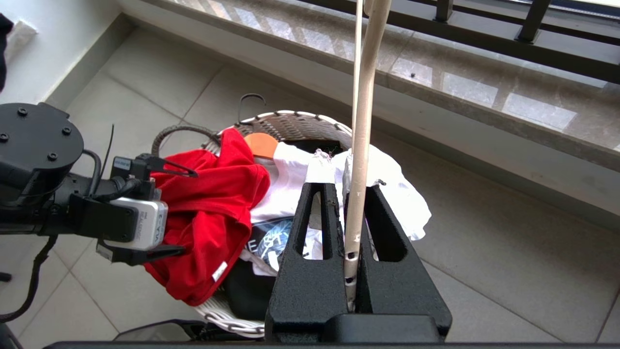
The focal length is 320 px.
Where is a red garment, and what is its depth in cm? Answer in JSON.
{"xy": [209, 200], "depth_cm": 43.3}
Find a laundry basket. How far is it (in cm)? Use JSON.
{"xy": [289, 125], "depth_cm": 53.9}
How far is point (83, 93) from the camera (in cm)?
129.5
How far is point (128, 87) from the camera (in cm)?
121.6
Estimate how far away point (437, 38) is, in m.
0.551
